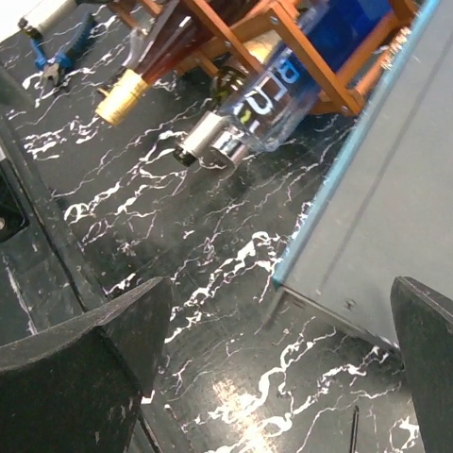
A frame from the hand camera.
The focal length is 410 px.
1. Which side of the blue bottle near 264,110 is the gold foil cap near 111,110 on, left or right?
Left.
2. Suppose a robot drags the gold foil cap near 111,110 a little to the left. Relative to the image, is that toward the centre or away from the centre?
Away from the centre.
